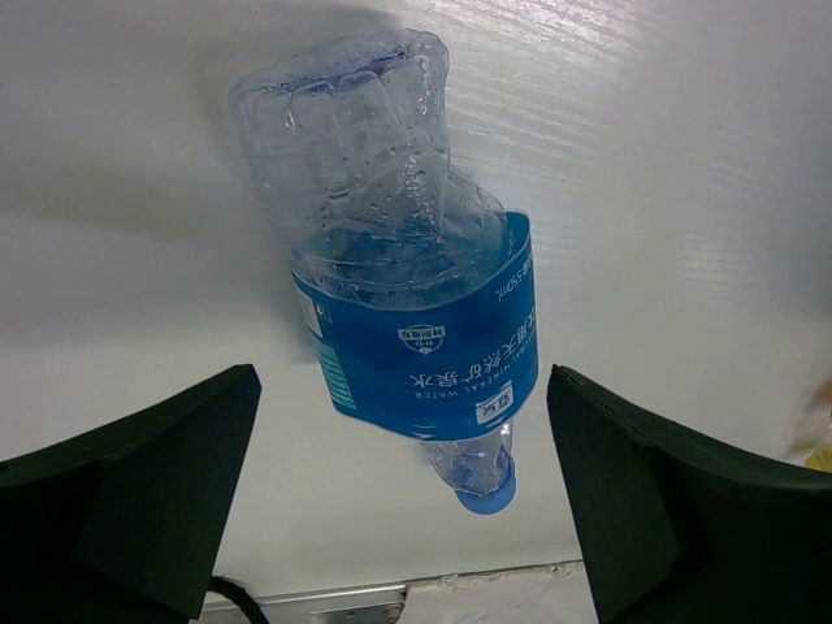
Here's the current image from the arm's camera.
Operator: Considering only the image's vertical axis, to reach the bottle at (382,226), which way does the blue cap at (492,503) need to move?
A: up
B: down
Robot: A: up
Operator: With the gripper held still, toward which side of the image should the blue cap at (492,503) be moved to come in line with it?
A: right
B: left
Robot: B: left
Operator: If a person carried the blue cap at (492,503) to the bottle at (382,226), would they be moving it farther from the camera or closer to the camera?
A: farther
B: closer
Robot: B: closer
